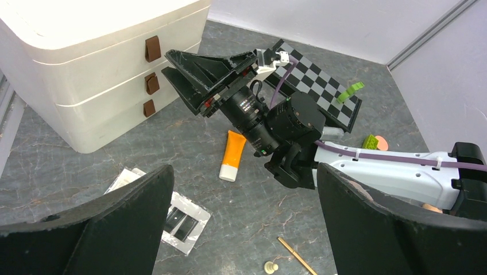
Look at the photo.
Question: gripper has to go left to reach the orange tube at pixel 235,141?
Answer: yes

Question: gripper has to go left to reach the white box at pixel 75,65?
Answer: yes

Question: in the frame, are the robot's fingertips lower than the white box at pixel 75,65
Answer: yes

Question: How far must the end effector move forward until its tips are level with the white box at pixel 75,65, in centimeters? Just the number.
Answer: 15.7

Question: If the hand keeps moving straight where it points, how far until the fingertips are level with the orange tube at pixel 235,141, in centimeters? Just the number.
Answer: 26.4

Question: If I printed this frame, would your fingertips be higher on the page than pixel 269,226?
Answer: yes

